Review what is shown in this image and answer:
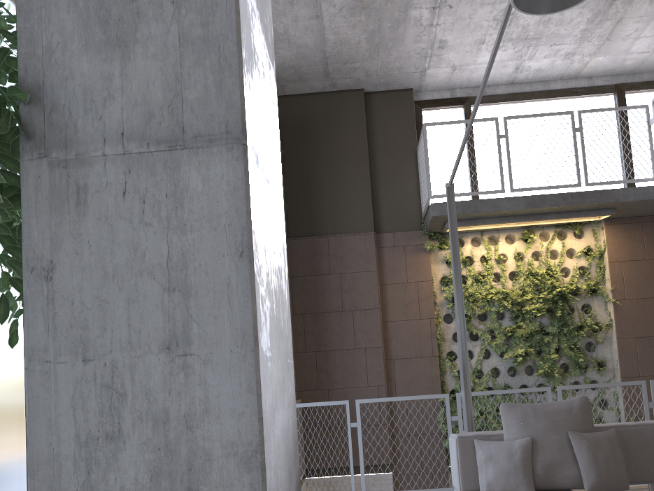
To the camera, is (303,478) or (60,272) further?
(303,478)

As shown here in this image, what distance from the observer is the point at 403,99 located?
343 inches

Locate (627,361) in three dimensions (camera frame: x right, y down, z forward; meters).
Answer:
(3.87, 1.48, 7.70)

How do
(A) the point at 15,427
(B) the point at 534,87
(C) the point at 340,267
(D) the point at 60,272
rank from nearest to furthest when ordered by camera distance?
(D) the point at 60,272 < (A) the point at 15,427 < (C) the point at 340,267 < (B) the point at 534,87

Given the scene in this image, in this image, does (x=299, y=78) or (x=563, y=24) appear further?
(x=299, y=78)

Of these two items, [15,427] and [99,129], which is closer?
[99,129]

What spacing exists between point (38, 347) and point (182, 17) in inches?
25.0

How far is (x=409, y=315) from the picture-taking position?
8.05 m

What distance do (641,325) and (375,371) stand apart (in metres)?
3.49

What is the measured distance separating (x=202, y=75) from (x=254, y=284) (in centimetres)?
38

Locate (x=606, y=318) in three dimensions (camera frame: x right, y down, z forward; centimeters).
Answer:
(370, 96, 802)

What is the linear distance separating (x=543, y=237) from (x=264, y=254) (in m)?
7.94

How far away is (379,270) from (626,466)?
483cm

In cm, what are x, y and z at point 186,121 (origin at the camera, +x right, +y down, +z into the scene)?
(-25, -21, 112)

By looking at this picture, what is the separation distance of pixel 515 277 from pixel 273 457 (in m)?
7.59

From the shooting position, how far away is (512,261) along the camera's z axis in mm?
8262

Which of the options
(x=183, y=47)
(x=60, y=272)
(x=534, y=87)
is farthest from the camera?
(x=534, y=87)

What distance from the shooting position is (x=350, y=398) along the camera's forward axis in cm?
774

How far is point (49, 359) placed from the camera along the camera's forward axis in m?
1.04

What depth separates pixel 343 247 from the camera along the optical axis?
819 cm

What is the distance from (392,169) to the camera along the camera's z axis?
28.0 feet

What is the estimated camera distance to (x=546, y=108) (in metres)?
8.72

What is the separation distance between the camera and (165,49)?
115cm
